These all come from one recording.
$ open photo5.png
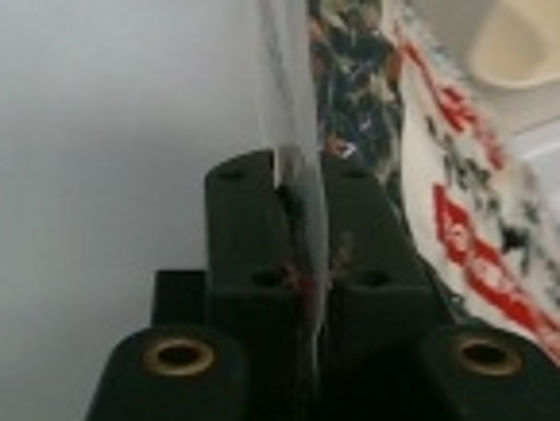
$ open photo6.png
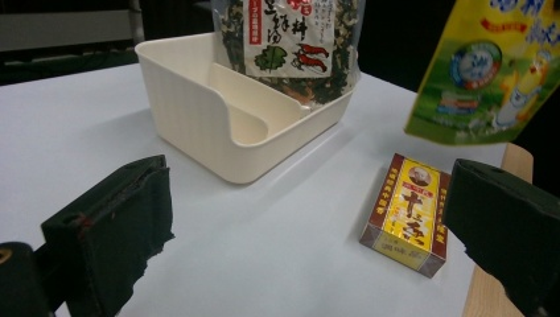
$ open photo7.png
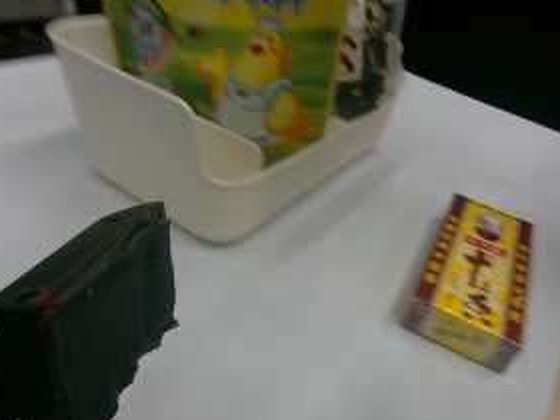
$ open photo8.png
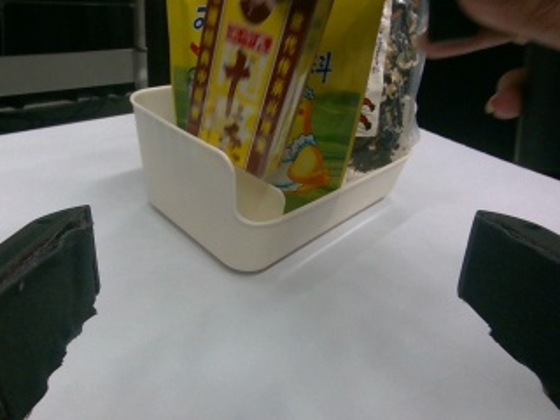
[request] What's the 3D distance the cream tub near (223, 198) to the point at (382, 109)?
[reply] 176 mm
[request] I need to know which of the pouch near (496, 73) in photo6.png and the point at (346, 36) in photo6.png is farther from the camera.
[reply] The point at (346, 36) in photo6.png
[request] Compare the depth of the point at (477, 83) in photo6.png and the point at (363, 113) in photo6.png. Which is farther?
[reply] The point at (363, 113) in photo6.png
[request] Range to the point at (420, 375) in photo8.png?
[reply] 223 mm
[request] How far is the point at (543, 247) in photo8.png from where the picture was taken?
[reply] 76 mm
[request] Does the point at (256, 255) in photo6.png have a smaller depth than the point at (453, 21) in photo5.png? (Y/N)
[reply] Y
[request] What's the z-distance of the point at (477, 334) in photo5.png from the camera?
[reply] 78 mm
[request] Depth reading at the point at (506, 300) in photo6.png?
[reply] 216 mm
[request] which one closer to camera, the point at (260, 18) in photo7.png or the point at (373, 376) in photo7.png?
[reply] The point at (373, 376) in photo7.png
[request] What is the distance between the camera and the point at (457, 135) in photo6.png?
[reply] 303 mm
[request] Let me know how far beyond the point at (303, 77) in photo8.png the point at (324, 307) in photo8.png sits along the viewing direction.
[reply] 59 mm
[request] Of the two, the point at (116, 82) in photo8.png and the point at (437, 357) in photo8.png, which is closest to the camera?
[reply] The point at (437, 357) in photo8.png
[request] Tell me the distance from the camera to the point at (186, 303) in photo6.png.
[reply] 174 mm
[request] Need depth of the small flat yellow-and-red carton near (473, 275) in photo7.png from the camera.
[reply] 235 mm
